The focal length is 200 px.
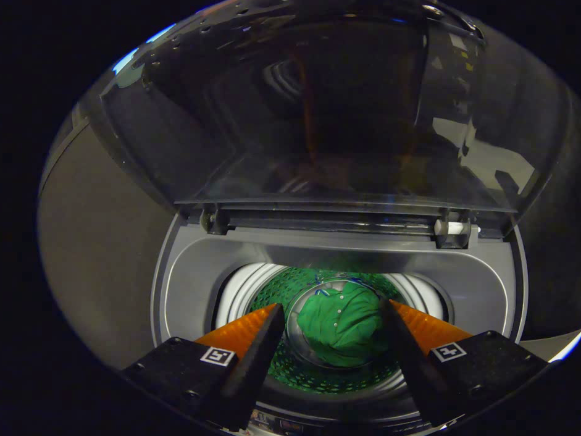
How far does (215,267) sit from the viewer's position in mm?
263

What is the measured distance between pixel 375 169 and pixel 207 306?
283mm

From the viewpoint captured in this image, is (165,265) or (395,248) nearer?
(395,248)

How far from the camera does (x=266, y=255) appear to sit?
0.764 feet

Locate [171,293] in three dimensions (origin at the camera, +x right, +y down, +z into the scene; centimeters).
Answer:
(-15.8, 10.3, 20.9)

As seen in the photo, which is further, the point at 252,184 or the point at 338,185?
the point at 252,184

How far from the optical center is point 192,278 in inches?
9.46

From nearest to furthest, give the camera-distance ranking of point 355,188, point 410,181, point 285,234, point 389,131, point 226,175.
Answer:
point 389,131, point 410,181, point 355,188, point 226,175, point 285,234

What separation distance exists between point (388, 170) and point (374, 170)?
0.035 feet

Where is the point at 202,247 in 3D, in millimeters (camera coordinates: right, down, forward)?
(-116, 42, 242)

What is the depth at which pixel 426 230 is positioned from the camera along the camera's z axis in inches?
6.27

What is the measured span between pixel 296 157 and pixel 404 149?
8.1cm

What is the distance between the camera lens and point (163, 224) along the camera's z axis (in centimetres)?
26.4

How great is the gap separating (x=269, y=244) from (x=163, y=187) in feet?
0.543

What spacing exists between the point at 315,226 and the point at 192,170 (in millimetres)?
146

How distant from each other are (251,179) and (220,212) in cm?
7.6

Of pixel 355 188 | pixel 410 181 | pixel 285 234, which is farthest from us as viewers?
pixel 285 234

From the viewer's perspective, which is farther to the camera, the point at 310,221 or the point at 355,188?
the point at 310,221

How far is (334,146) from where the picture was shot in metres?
0.132

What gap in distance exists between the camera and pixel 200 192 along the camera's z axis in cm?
21.6

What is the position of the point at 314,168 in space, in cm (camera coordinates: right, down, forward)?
(1.8, -4.5, 15.4)

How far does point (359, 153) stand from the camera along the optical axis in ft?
0.431

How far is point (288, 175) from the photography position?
0.168 metres
